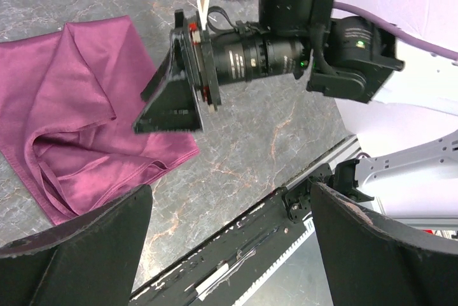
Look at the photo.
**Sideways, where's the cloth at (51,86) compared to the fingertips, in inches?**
I'd say 9.2 inches to the left.

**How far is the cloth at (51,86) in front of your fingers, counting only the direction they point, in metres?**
0.215 metres forward.

